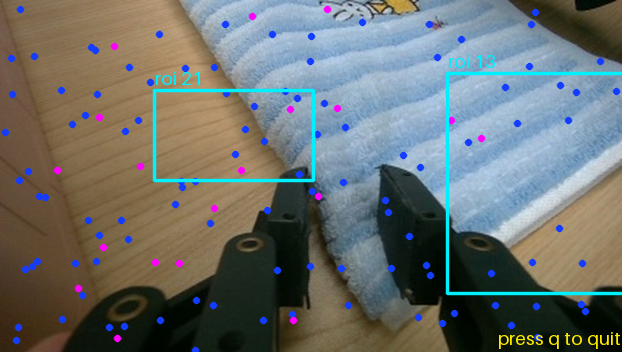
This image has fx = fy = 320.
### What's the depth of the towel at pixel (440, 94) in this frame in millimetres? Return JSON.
{"estimate_mm": 137}

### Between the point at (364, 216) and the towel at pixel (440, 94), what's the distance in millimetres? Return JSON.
{"estimate_mm": 76}

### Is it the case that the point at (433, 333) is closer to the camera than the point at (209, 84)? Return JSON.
{"estimate": true}

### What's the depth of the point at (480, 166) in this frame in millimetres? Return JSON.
{"estimate_mm": 122}

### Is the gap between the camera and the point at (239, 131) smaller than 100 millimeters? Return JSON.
{"estimate": false}

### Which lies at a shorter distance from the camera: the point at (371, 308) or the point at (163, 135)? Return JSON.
{"estimate": "point at (371, 308)"}

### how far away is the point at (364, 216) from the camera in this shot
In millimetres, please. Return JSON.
{"estimate_mm": 93}

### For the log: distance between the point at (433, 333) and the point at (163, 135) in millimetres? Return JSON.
{"estimate_mm": 122}

